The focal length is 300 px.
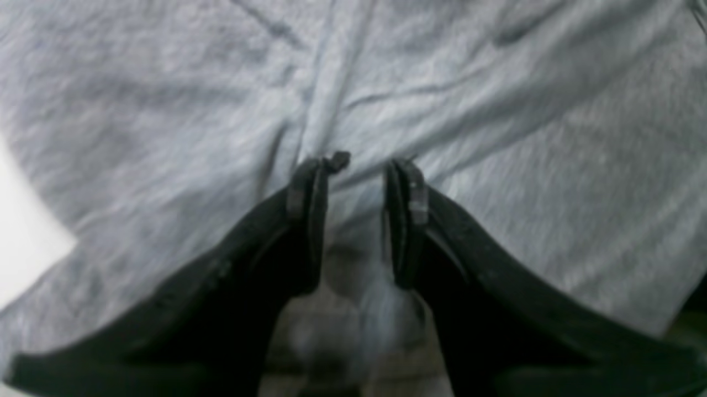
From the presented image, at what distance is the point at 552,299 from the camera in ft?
0.182

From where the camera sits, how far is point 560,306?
5.4 cm

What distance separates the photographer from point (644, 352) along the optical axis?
45 millimetres

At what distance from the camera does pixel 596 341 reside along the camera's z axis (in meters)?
0.047

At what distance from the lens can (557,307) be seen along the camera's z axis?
0.176 feet

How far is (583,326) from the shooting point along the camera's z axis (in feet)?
0.163

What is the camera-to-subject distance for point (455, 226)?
75 millimetres

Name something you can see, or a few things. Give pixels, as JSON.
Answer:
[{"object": "t-shirt", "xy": [497, 111]}]
